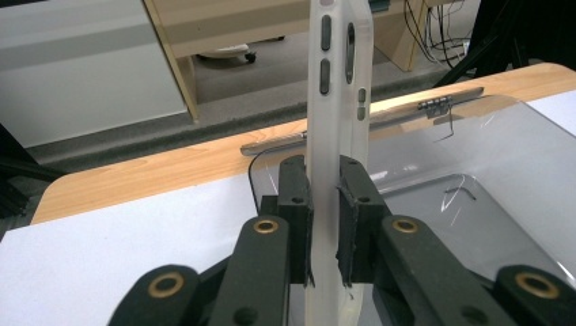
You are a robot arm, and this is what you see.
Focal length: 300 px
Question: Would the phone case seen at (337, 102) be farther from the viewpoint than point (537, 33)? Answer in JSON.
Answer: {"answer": false}

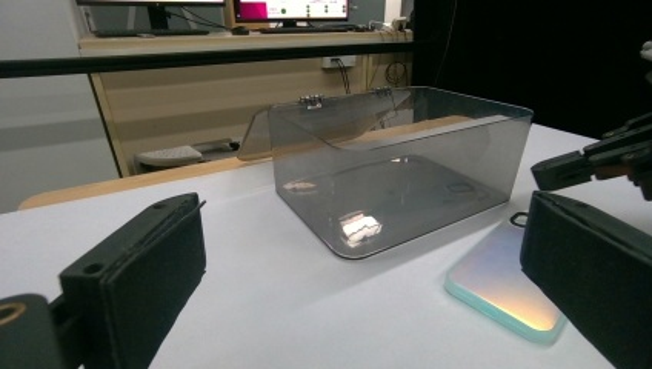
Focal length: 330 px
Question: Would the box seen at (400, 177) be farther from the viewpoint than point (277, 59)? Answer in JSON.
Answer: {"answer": false}

